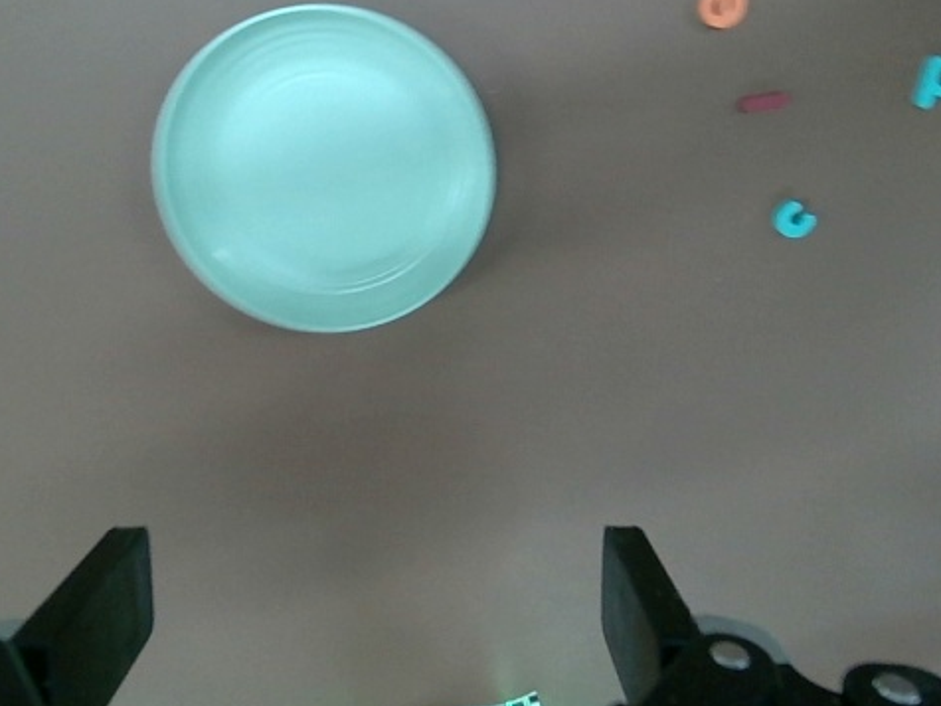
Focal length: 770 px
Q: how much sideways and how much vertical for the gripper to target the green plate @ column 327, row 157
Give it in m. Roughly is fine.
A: 0.05 meters to the left, 0.09 meters up
